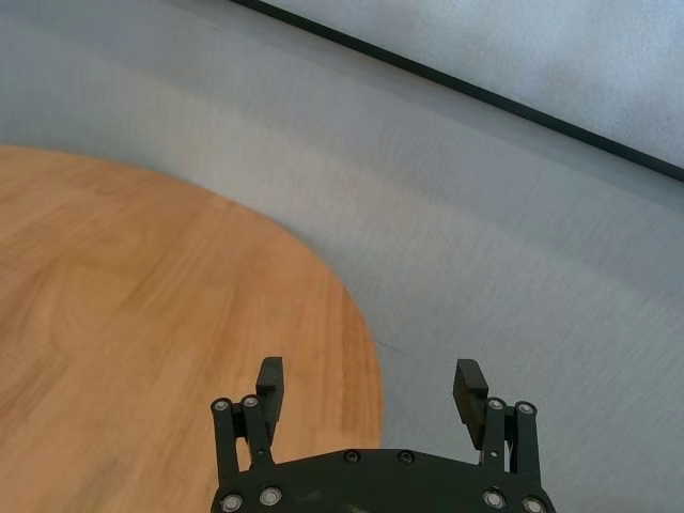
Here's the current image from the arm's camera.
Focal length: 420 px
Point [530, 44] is 0.30 m above the work surface.
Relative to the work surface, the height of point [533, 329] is 0.00 m.
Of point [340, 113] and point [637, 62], point [340, 113] is lower.
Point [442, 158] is 0.16 m above the work surface.
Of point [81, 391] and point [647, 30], point [647, 30] is higher.
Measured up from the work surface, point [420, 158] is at 0.15 m.
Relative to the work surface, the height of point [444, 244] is 0.06 m.
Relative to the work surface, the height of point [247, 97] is 0.14 m.
